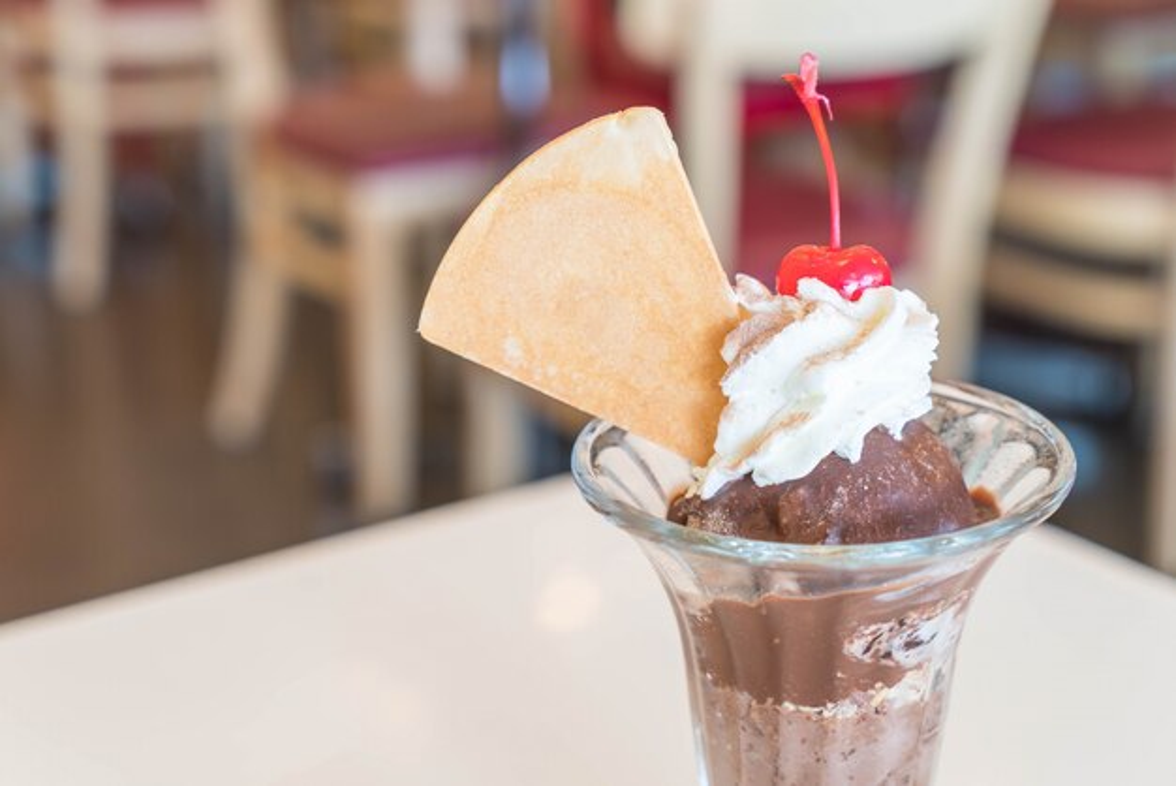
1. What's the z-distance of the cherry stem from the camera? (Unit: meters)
The depth is 0.483 meters.
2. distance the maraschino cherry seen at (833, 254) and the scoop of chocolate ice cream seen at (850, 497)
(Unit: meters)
Close to 0.047 meters.
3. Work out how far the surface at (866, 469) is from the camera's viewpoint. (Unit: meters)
Looks like 0.480 meters.
